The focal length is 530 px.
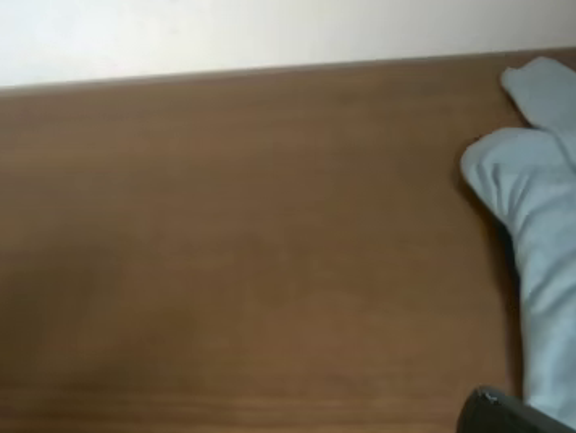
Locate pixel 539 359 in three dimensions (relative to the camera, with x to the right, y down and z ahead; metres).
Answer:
(0.144, 0.083, 0.325)

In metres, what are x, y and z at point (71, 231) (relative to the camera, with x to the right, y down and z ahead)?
(-0.181, 0.013, 0.418)

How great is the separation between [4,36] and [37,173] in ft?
0.594

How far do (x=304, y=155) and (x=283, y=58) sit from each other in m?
0.160

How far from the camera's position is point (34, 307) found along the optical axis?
365 mm

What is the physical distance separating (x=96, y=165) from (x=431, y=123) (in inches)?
12.65

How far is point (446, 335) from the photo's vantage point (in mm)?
357

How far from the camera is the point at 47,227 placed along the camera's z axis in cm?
42.2

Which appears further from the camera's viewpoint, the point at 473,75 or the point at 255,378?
the point at 473,75

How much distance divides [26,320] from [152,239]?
0.370ft

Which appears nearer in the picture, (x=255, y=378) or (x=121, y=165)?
(x=255, y=378)

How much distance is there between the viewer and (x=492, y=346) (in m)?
0.352

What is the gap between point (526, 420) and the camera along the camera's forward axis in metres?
0.082

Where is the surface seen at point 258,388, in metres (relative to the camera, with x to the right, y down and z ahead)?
(-0.019, 0.107, 0.327)

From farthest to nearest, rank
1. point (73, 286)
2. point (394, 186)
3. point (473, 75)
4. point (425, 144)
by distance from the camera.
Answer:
point (473, 75) → point (425, 144) → point (394, 186) → point (73, 286)

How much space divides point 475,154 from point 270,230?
186 millimetres

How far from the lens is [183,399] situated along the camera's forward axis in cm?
31.9

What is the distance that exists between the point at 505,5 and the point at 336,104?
0.677 feet

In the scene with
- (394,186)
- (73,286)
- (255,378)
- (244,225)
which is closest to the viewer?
(255,378)

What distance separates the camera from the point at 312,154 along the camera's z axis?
488 millimetres

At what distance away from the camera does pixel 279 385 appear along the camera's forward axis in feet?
1.078

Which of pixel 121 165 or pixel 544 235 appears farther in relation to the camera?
pixel 121 165

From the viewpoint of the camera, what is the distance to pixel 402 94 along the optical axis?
1.827 ft
